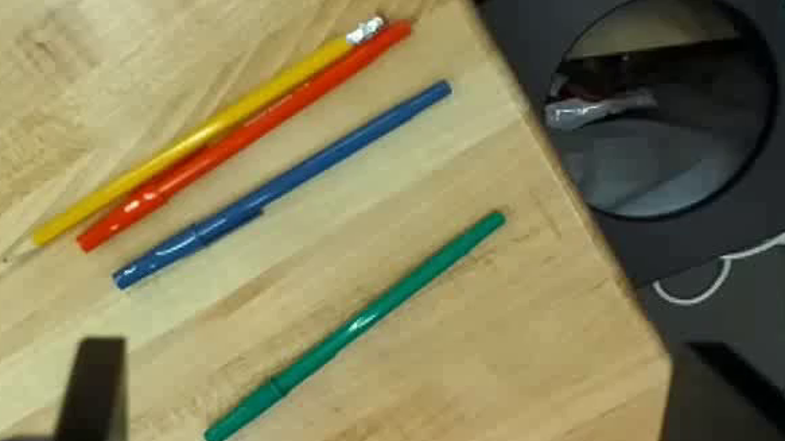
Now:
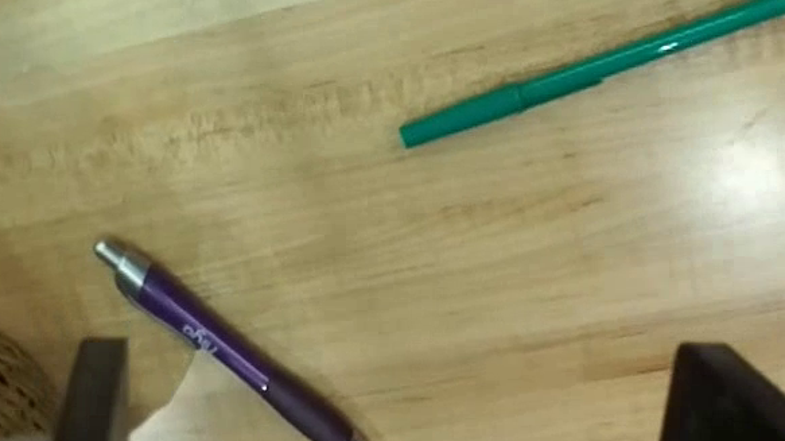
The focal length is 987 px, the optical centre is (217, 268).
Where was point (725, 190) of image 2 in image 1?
[460, 396]
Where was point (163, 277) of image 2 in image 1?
out of view
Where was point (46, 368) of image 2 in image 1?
out of view
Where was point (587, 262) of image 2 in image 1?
out of view
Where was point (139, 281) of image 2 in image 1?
out of view
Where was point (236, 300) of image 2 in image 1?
out of view
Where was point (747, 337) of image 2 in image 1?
out of view
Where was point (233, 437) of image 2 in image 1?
out of view
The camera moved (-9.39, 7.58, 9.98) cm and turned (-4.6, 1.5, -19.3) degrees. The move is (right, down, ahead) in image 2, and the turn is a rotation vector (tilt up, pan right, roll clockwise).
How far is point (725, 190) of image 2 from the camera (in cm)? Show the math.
In image 1: (460, 396)
Lens distortion: small
Without the rotation = (460, 396) rotated by (4.6, -1.5, 19.3) degrees = (389, 385)
Shift in x = 389 - 725 = -336 px
Pixels from centre = 389 - 217 = 172 px
Depth = (focal length × move right - pixels from centre × move ahead) / shift = (987 × (-9.39) - 172 × 9.98) / (-336) = (-9267.93 - 1716.56) / (-336) = -10984.49 / (-336) = 32.7 cm
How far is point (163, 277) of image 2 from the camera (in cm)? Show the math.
In image 1: out of view, so can't triangulate
Depth by eye ≈ 35.5 cm
